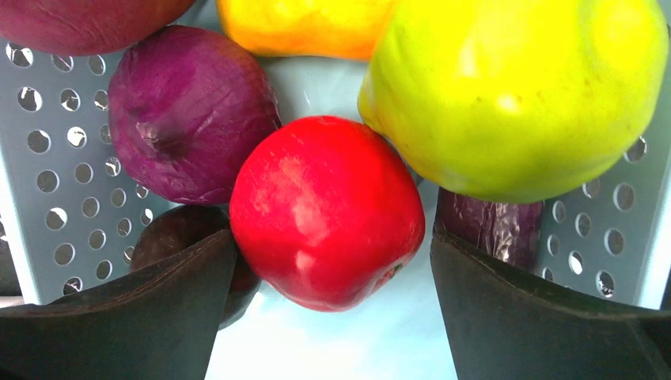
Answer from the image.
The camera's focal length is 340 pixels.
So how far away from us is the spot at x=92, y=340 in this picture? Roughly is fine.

6 cm

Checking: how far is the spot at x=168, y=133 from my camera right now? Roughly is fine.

13 cm

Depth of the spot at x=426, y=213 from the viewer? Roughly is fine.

18 cm

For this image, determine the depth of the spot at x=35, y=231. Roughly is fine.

12 cm

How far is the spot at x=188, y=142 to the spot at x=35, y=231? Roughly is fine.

6 cm

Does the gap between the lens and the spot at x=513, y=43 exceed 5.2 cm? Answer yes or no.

Yes

